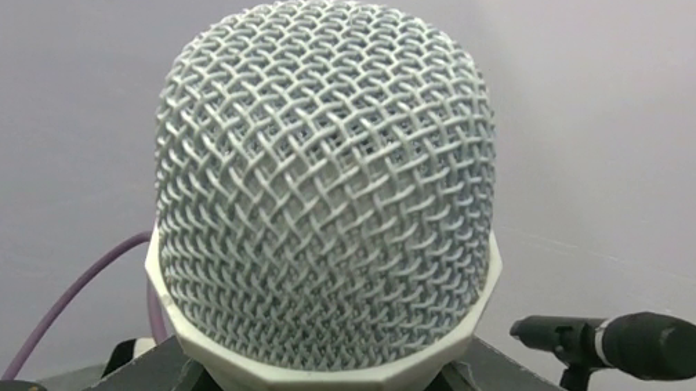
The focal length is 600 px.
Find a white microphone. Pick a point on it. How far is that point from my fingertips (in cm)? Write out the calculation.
Where the fingertips would meet: pixel (324, 294), depth ≈ 15.0 cm
White microphone: pixel (323, 260), depth ≈ 6.9 cm
Ahead = object depth - fingertip depth = 6.9 - 15.0 = -8.1 cm
Right of the fingertips ≈ 0.1 cm
Down from the fingertips ≈ -1.3 cm
Total distance = √(ahead² + right² + down²) = √((-8.1)² + 0.1² + (-1.3)²) = 8.2 cm
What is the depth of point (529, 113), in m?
0.74
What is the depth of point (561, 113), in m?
0.71
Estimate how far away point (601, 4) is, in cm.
67.3
